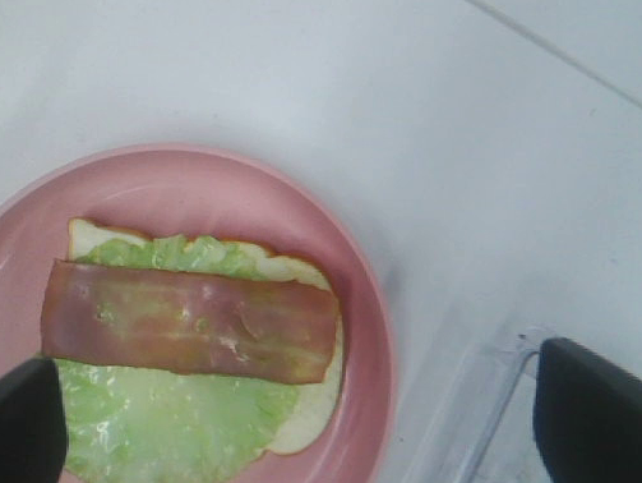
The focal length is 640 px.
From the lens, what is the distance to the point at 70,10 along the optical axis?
0.983ft

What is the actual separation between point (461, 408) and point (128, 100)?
0.755 feet

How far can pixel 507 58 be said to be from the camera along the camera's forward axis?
0.350 metres

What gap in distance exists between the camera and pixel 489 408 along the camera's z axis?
1.131ft

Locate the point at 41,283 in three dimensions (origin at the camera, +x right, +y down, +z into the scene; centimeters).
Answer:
(-12.8, 1.9, 28.8)

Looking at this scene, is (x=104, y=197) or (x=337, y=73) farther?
(x=337, y=73)

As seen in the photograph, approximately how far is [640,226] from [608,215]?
2.0 cm

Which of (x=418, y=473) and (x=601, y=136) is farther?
(x=601, y=136)

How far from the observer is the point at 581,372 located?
10.6cm

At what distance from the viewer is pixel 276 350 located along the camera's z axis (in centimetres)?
28.6

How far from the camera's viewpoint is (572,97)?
358 mm

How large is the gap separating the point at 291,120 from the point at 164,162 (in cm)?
7.1

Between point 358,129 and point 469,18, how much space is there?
87 millimetres

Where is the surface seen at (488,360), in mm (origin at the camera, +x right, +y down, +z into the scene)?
(88, 63, 344)

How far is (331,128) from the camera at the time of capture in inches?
12.90

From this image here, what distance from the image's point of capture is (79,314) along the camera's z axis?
264 mm

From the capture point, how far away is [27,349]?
0.944 feet

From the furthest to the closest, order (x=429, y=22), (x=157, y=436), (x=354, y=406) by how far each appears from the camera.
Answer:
(x=429, y=22), (x=354, y=406), (x=157, y=436)

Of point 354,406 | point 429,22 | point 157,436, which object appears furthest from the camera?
point 429,22

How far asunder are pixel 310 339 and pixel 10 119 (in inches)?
6.81

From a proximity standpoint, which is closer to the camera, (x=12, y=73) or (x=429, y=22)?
(x=12, y=73)

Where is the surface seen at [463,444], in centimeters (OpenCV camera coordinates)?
(7.4, 10.5, 34.1)

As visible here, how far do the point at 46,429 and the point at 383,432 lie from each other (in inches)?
8.29
